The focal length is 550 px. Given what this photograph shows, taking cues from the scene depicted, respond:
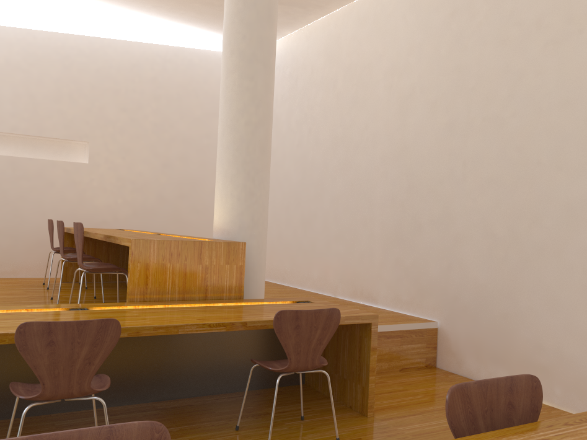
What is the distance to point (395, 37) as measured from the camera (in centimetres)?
520

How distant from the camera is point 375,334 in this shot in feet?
10.7

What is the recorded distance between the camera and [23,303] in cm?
449

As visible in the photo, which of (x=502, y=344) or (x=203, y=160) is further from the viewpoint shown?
(x=203, y=160)

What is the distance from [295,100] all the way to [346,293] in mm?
2574

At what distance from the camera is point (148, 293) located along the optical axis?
3376mm

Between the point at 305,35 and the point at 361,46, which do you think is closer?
the point at 361,46

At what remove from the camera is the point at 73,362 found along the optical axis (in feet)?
7.14

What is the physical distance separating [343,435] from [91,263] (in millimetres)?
2189

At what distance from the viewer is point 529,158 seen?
3.86 metres

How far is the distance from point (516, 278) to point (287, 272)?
3341 millimetres

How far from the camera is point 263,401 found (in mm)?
3456

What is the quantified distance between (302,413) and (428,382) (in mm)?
1339

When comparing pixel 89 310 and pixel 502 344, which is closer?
pixel 89 310

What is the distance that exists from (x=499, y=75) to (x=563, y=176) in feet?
3.19

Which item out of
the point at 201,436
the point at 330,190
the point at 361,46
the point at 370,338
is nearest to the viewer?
the point at 201,436

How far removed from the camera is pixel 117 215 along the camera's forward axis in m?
6.84

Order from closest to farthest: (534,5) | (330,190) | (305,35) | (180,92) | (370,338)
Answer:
(370,338), (534,5), (330,190), (305,35), (180,92)

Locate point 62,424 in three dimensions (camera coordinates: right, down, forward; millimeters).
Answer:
(-1221, 1082, 2926)

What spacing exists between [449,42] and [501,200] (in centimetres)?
147

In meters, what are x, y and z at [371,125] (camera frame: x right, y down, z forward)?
(0.78, -0.94, 5.47)

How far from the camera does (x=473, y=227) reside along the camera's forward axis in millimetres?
4272

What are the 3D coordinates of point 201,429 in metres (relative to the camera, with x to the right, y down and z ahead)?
(-0.49, 1.12, 2.93)
